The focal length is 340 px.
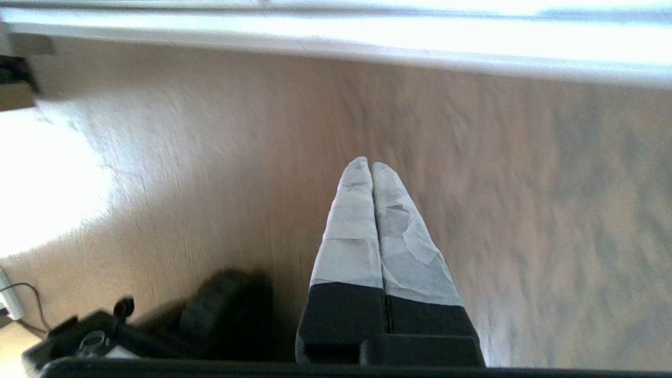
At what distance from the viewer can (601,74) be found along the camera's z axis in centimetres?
23.2

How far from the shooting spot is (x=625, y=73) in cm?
22.7
